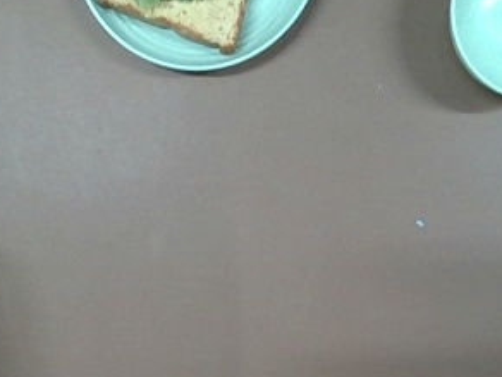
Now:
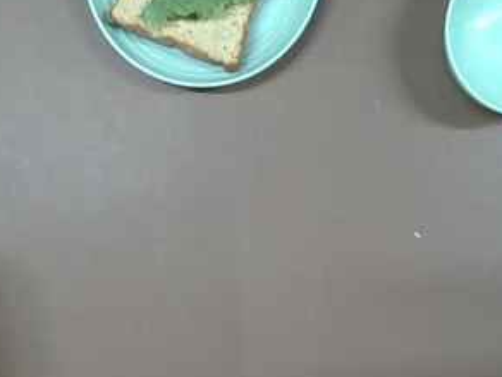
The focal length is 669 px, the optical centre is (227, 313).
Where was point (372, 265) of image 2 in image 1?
[373, 255]
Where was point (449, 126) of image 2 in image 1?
[454, 110]
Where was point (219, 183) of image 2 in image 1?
[215, 170]
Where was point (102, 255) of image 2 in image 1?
[95, 245]
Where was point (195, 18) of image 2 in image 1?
out of view
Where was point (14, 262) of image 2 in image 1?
[5, 253]
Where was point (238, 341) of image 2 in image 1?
[235, 333]
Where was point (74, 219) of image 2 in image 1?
[66, 208]
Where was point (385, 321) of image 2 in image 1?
[387, 312]
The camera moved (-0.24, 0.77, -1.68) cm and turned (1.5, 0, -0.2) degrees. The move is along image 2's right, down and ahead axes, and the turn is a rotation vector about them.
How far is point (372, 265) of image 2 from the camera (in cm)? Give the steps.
Match in image 1: (373, 255)
Lens distortion: small
Corrected for the turn = (373, 255) rotated by (-1.5, 0, 0.2) degrees = (373, 273)
Disparity in y = 273 - 265 = 8 px, too small to triangulate
Estimated depth: about 59.0 cm
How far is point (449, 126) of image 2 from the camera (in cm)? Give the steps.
Match in image 1: (454, 110)
Lens distortion: small
Corrected for the turn = (454, 110) rotated by (-1.5, 0, 0.2) degrees = (453, 130)
Disparity in x = 453 - 449 = 4 px, too small to triangulate
Estimated depth: about 56.8 cm
